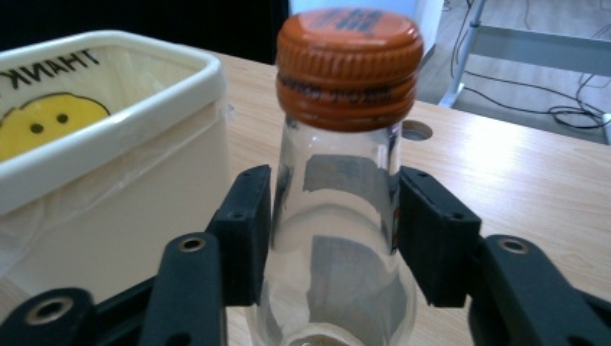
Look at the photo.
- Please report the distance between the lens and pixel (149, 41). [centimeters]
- Roughly 23.8 cm
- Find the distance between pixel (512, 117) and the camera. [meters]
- Roughly 1.605 m
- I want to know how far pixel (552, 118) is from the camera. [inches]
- Roughly 62.7 in
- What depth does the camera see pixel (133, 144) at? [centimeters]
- Roughly 15.7 cm
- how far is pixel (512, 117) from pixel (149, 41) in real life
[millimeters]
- Roughly 1820 mm
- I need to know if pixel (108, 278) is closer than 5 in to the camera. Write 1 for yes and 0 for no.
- 0
